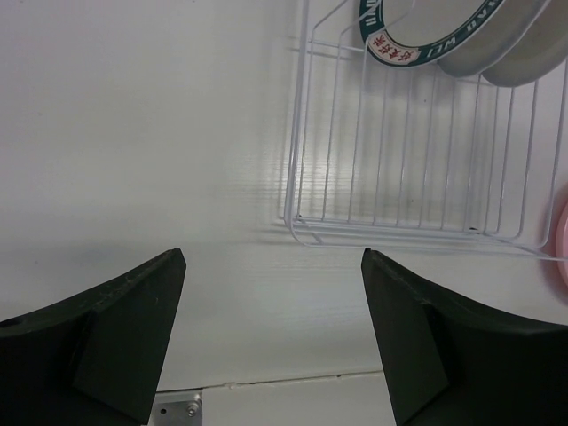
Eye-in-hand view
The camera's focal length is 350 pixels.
the rack @ (390, 177) lateral side vs the fingertips: Right.
the rack @ (390, 177) ahead of fingertips along the tool axis: 8.8 inches.
